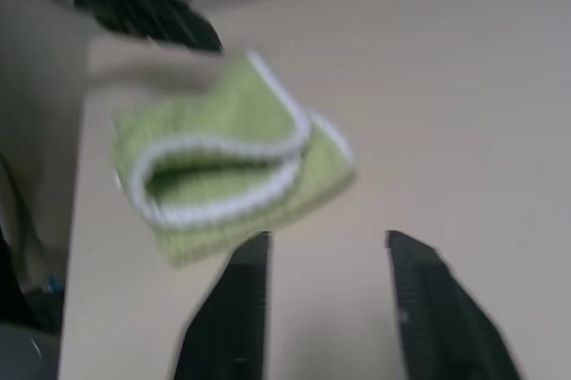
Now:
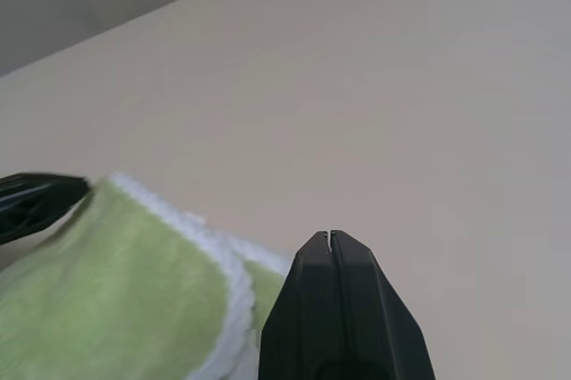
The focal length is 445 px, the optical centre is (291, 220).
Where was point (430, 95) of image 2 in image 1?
[517, 50]
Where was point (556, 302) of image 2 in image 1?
[520, 202]
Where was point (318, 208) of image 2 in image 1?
[378, 112]
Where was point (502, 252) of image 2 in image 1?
[501, 165]
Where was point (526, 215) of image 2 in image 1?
[538, 146]
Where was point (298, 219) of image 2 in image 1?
[359, 116]
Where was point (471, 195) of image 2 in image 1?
[502, 125]
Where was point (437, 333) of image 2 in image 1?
[418, 199]
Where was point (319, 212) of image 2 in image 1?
[377, 115]
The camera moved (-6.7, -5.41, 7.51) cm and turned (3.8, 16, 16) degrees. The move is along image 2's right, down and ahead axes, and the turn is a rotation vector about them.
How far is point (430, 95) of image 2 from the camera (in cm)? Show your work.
Same point in image 1: (517, 50)
Lens distortion: small
Without the rotation = (517, 50) rotated by (-3.8, -16, -16) degrees = (331, 61)
Parallax in x = 331 - 430 = -99 px
Pixels from centre = 331 - 291 = 40 px
Depth = (focal length · move right - pixels from centre · move ahead) / parallax = (445 · (-6.7) - 40 · 7.51) / (-99) = (-2981.5 - 300.4) / (-99) = -3281.9 / (-99) = 33.2 cm
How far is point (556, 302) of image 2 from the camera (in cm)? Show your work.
Same point in image 1: (520, 202)
Lens distortion: small
Without the rotation = (520, 202) rotated by (-3.8, -16, -16) degrees = (372, 191)
Parallax in x = 372 - 556 = -184 px
Pixels from centre = 372 - 291 = 81 px
Depth = (focal length · move right - pixels from centre · move ahead) / parallax = (445 · (-6.7) - 81 · 7.51) / (-184) = (-2981.5 - 608.31) / (-184) = -3589.81 / (-184) = 19.5 cm
